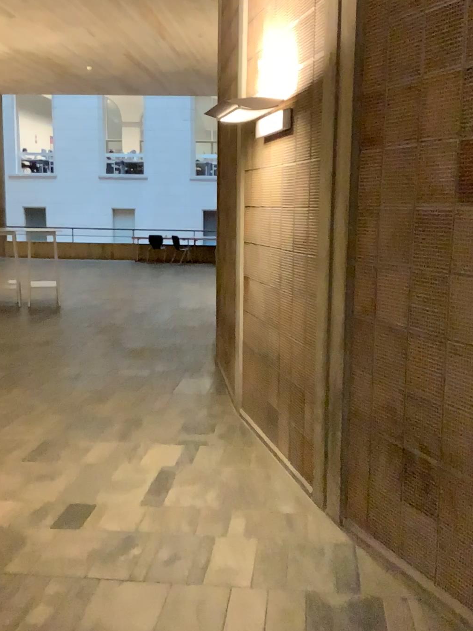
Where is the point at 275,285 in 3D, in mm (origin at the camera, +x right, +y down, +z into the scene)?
(239, -182, 4630)

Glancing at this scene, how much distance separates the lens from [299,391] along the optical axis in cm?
420

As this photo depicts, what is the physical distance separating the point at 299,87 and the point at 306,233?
0.78m

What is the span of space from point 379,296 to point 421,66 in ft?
3.19

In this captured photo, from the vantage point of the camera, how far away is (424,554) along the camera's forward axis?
3.03 meters

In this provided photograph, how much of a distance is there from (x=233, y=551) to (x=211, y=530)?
236 mm

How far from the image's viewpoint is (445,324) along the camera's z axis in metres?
2.85

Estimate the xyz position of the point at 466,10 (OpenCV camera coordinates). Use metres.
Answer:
(0.83, -1.10, 2.67)

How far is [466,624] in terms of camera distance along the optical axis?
2755 mm

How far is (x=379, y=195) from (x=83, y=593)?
208 centimetres

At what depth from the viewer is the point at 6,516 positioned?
12.2 ft

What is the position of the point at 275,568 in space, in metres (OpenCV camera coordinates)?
(0.17, 1.10, 3.24)

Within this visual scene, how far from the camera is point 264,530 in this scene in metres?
3.62

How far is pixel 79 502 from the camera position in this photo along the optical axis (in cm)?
389

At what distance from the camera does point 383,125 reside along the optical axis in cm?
322

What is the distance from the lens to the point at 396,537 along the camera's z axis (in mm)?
3220

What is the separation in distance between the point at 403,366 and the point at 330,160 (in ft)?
3.83
